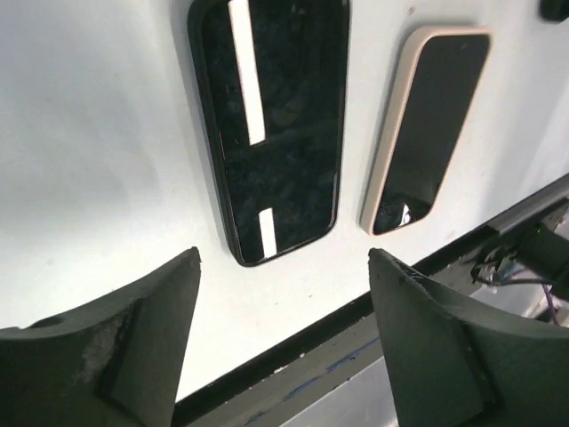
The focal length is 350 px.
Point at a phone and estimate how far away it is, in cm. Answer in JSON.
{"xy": [443, 58], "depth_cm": 20.8}
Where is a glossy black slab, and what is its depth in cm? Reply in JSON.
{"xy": [285, 173], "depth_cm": 19.3}
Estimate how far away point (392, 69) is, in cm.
20.6
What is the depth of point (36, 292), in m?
0.17
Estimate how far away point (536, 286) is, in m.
0.75
